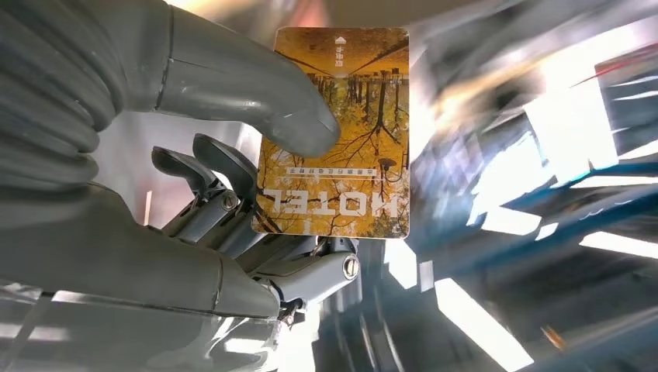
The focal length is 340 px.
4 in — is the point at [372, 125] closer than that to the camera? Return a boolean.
False
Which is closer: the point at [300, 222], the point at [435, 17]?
The point at [300, 222].
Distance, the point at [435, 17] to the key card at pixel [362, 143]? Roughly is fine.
7 in.
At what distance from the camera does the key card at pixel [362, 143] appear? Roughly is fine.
5 in.
